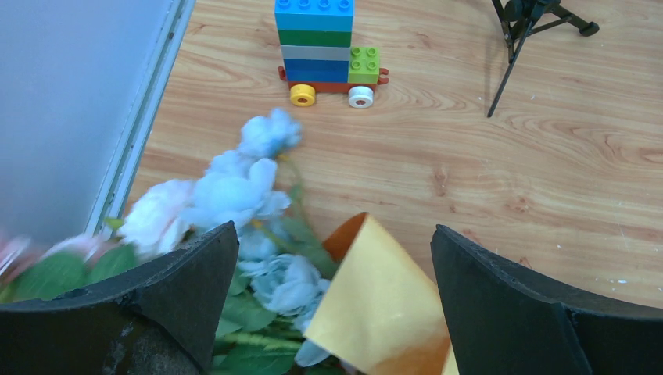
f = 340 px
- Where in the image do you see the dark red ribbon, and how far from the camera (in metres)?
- I can't spot any dark red ribbon.
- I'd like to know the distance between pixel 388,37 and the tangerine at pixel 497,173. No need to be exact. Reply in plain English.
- I don't see a tangerine.
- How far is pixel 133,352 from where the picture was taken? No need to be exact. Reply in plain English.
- Maybe 0.07 meters.
